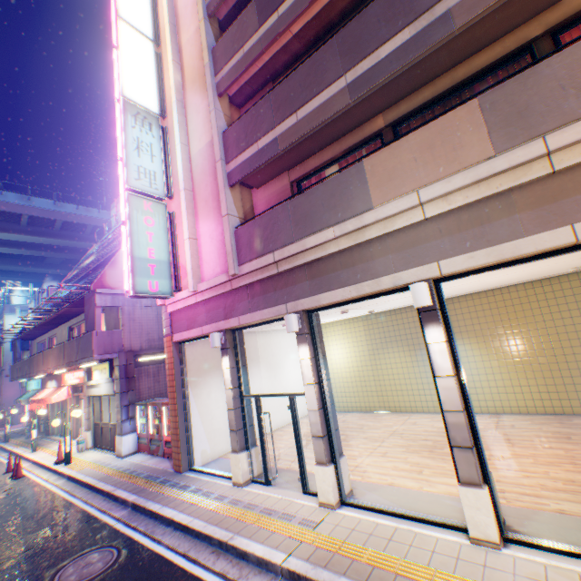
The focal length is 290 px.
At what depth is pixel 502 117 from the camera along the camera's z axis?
4.47 meters

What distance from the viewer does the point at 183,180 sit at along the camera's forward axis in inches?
385

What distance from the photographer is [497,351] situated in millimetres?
10539

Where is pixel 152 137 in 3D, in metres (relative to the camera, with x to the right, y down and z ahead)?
(-4.98, -5.54, 10.52)

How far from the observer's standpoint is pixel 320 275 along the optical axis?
6605 millimetres

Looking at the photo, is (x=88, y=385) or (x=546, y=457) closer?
(x=546, y=457)

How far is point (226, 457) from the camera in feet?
33.6

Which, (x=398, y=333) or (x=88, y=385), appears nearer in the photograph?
(x=398, y=333)

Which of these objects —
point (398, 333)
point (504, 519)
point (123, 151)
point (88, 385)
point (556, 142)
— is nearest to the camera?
point (556, 142)

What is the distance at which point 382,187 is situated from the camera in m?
5.60

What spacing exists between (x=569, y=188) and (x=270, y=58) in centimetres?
849

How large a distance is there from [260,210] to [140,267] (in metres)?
4.16

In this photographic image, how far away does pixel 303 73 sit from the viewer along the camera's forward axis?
6.98 meters

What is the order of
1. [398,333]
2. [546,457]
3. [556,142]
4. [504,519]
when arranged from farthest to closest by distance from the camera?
[398,333]
[546,457]
[504,519]
[556,142]

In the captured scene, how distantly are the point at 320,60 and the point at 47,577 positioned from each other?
40.1 feet

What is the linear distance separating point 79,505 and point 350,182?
11869 mm

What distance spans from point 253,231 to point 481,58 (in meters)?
6.05

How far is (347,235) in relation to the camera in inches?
241

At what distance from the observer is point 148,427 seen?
39.9 ft

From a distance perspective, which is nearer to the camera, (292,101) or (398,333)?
(292,101)

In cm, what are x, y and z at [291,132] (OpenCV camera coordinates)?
(3, -387, 711)

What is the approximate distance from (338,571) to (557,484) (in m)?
4.77

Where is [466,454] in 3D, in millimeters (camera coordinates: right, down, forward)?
(2856, 2664, 4723)
